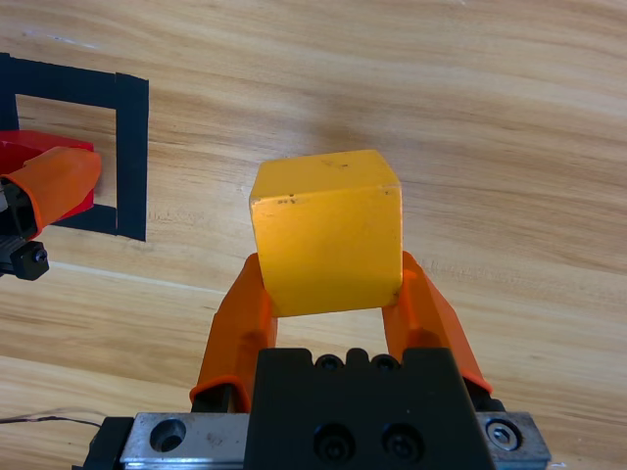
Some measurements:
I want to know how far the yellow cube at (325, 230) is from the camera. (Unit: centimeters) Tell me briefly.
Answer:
The z-distance from the camera to the yellow cube at (325, 230) is 11.3 cm.
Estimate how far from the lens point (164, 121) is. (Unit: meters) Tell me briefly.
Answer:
The depth of point (164, 121) is 0.230 m.
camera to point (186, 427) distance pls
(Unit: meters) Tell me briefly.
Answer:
The range from the camera to point (186, 427) is 0.077 m.
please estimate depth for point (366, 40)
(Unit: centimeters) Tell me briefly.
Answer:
From the viewpoint of this photo, point (366, 40) is 20.8 cm away.
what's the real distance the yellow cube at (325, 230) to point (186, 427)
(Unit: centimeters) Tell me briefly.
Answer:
The direct distance between the yellow cube at (325, 230) and point (186, 427) works out to 6.2 cm.
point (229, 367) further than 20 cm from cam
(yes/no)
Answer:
no
